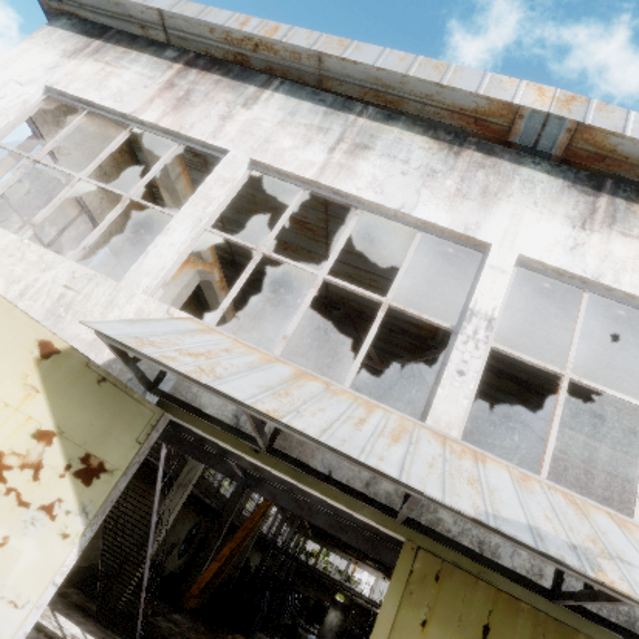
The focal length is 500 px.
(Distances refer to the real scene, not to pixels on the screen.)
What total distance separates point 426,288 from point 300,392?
7.73 metres

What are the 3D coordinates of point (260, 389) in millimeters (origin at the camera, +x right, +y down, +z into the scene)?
(-498, 572, 4315)

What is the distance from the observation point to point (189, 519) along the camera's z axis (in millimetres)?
28658

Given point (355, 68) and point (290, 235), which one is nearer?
point (355, 68)

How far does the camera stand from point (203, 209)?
6841 mm

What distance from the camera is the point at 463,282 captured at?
35.9ft

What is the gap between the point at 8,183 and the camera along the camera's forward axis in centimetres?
739

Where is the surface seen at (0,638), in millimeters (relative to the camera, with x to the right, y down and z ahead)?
(-2695, 2666, 4549)

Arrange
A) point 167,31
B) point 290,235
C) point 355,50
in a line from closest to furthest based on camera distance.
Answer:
point 355,50 < point 167,31 < point 290,235

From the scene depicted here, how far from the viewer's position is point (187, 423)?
545 cm

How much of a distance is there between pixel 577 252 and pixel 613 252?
0.46 m

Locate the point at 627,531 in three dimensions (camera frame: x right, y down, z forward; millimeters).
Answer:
(2688, 1823, 4471)

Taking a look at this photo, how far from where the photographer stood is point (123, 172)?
12.3 metres

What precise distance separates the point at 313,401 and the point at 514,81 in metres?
5.82

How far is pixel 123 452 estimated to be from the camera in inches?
205

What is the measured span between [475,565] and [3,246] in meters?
6.76

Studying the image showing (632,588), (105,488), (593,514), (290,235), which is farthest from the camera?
(290,235)

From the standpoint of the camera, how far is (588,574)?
3258 mm

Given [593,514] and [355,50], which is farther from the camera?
[355,50]

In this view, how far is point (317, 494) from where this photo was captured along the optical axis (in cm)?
527

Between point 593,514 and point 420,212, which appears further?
point 420,212

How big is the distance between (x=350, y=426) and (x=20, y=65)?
8.80 metres

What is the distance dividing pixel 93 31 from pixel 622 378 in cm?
1306
